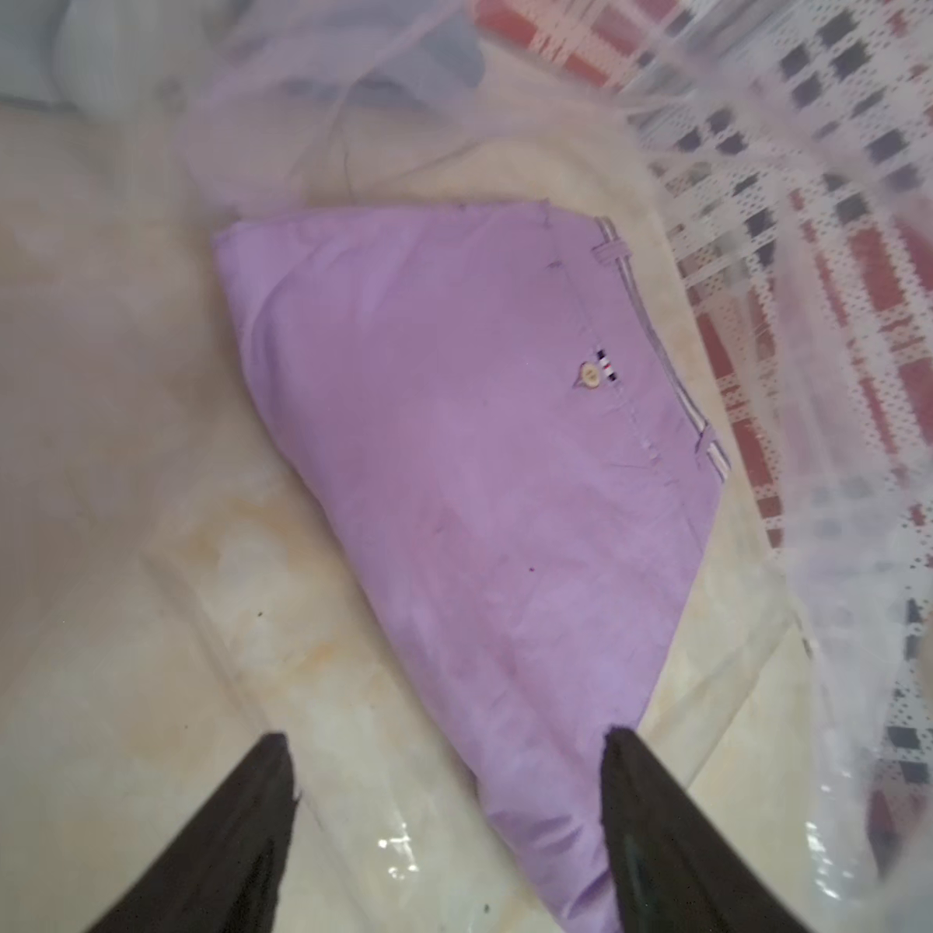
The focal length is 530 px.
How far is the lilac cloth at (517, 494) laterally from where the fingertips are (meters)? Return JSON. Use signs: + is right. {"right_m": 0.035}
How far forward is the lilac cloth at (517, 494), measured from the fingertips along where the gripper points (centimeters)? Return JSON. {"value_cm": 15.9}
